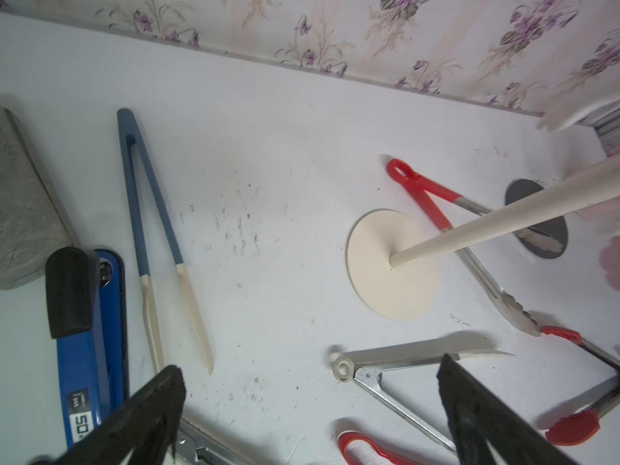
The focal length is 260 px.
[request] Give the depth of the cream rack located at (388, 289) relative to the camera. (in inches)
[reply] 13.2 inches
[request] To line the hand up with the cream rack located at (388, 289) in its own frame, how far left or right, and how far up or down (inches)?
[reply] 3.9 inches right, 5.1 inches down
